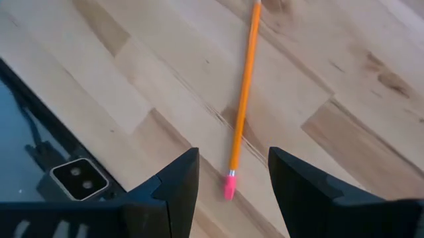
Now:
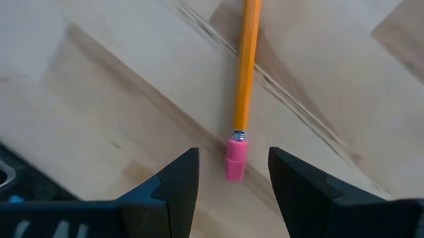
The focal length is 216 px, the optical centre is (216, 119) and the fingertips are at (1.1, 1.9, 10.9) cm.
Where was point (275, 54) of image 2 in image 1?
[252, 132]
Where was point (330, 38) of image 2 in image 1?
[280, 127]
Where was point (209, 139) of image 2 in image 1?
[216, 173]
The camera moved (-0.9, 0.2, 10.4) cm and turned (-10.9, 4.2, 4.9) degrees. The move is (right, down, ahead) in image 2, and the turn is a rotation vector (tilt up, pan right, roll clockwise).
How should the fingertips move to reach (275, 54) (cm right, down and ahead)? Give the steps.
In image 1: (252, 132)
Lens distortion: small
Corrected for the turn = (252, 132) rotated by (10.9, -4.2, -4.9) degrees = (235, 88)
Parallax in x = 235 - 275 = -40 px
Pixels from centre = 235 - 216 = 19 px
Depth = (focal length * move right - pixels from centre * move ahead) / parallax = (216 * (-0.9) - 19 * 10.4) / (-40) = (-194.4 - 197.6) / (-40) = -392 / (-40) = 9.8 cm
Right of the camera = (x - centre x) * depth / focal length = (275 - 216) * 9.8 / 216 = 2.7 cm
Down from the camera = (y - centre y) * depth / focal length = (54 - 119) * 9.8 / 216 = -2.9 cm
Offset = (right, down, depth) - fingertips = (2.7, -2.9, 9.8) - (1.1, 1.9, 10.9) = (1.6, -4.8, -1.1) cm
Would the fingertips close on that exact spot? no
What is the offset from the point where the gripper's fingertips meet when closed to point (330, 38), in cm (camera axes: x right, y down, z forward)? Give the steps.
In image 1: (280, 127)
Lens distortion: small
Corrected for the turn = (280, 127) rotated by (10.9, -4.2, -4.9) degrees = (263, 81)
Parallax in x = 263 - 330 = -67 px
Pixels from centre = 263 - 216 = 47 px
Depth = (focal length * move right - pixels from centre * move ahead) / parallax = (216 * (-0.9) - 47 * 10.4) / (-67) = (-194.4 - 488.8) / (-67) = -683.2 / (-67) = 10.2 cm
Right of the camera = (x - centre x) * depth / focal length = (330 - 216) * 10.2 / 216 = 5.4 cm
Down from the camera = (y - centre y) * depth / focal length = (38 - 119) * 10.2 / 216 = -3.8 cm
Offset = (right, down, depth) - fingertips = (5.4, -3.8, 10.2) - (1.1, 1.9, 10.9) = (4.3, -5.7, -0.7) cm
Would the fingertips close on that exact spot? no
